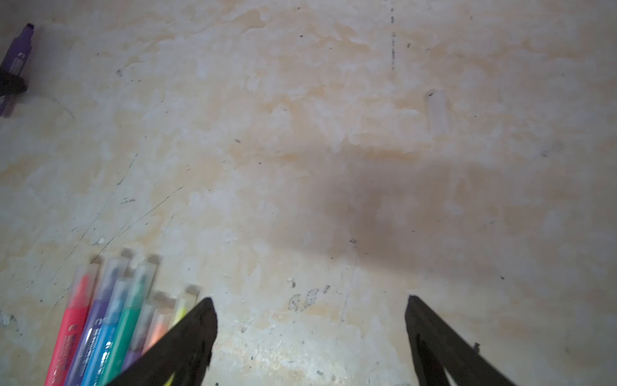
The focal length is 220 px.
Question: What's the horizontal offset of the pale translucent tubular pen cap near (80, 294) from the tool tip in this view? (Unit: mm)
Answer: Left by 220 millimetres.

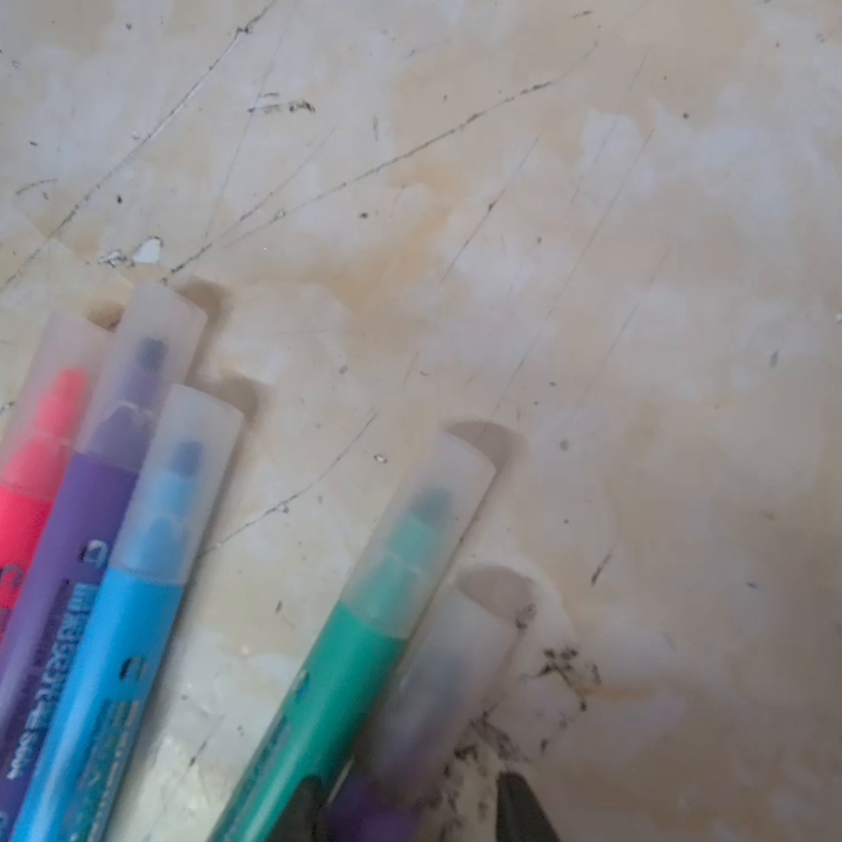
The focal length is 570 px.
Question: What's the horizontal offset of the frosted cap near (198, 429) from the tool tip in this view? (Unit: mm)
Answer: Left by 45 millimetres.

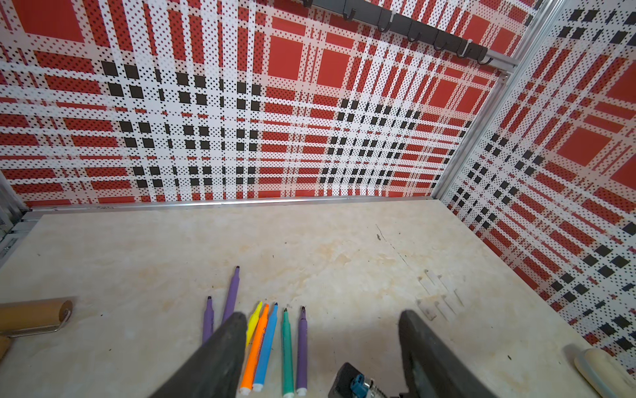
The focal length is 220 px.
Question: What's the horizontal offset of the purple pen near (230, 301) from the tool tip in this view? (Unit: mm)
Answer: Left by 159 millimetres.

